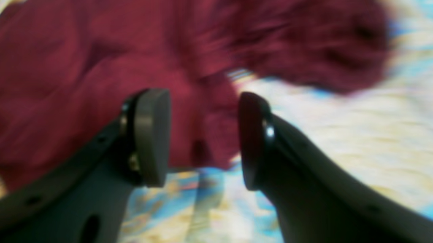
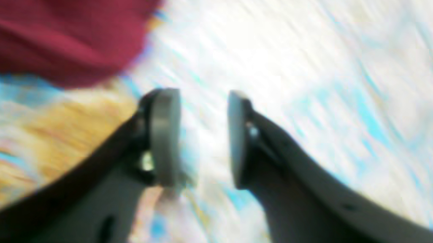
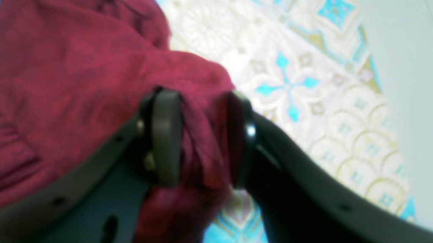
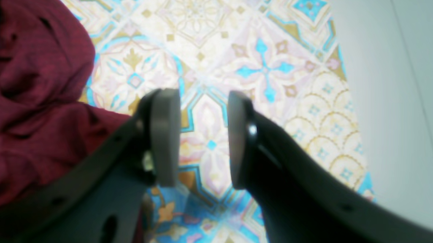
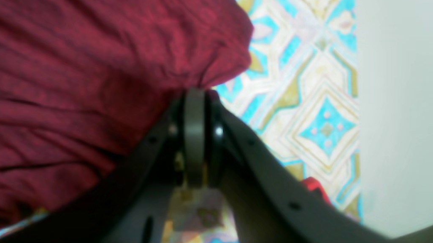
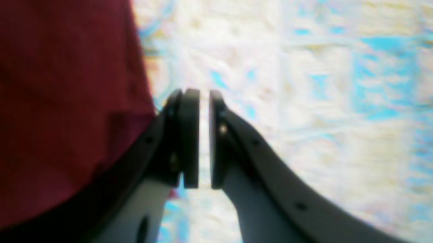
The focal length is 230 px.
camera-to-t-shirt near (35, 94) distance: 14 cm.
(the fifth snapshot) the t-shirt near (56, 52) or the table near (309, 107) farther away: The table.
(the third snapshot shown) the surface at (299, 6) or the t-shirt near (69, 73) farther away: The surface at (299, 6).
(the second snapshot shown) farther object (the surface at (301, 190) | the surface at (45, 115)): The surface at (45, 115).
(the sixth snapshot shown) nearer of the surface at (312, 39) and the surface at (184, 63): The surface at (184, 63).
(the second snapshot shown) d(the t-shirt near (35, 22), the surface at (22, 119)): 7 cm.
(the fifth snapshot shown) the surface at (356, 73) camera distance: 16 cm.
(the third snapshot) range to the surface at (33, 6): 17 cm.
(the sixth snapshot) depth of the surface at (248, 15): 18 cm.
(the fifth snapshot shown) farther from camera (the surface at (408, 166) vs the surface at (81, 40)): The surface at (408, 166).
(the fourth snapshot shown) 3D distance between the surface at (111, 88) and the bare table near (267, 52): 15 cm.
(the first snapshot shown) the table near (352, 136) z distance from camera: 21 cm.
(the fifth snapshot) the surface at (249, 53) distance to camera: 14 cm.
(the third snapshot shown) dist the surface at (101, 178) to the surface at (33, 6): 19 cm.
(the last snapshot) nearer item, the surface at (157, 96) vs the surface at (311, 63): The surface at (157, 96).
